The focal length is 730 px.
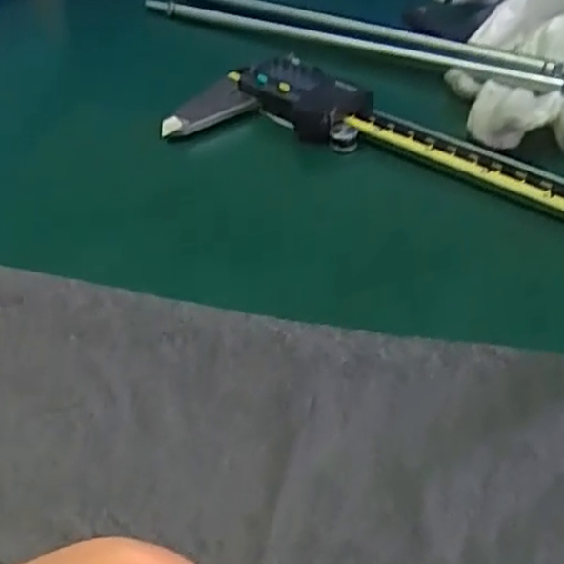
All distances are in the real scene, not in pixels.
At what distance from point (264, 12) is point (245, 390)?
10.34 inches

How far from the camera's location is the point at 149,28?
44.7cm

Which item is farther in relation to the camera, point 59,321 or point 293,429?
point 59,321

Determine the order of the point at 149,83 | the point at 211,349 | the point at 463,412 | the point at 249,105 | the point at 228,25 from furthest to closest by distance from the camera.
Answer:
the point at 149,83 → the point at 228,25 → the point at 249,105 → the point at 211,349 → the point at 463,412

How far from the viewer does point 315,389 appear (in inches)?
7.83

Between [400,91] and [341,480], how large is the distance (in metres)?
0.225

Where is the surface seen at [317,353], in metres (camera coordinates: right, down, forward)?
(0.010, 0.020, 0.205)

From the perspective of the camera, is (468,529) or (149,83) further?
(149,83)

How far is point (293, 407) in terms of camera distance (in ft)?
0.642

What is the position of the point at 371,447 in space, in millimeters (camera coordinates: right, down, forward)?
(23, 43, 188)

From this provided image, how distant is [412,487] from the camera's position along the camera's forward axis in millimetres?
179

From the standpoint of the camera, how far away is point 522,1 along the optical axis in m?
0.334

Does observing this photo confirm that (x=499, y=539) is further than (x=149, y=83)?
No

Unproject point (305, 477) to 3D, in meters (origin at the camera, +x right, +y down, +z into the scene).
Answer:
(0.006, 0.049, 0.183)

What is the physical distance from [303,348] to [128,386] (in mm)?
51

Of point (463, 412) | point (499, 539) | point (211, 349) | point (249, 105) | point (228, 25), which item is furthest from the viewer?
point (228, 25)

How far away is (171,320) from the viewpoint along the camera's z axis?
8.58 inches

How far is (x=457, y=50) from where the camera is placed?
32.6 centimetres

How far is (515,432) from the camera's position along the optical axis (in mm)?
183

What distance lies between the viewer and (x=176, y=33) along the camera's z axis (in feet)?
1.438

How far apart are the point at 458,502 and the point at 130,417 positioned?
8.9 centimetres

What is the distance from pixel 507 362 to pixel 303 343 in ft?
0.184

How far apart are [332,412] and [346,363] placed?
1.5cm
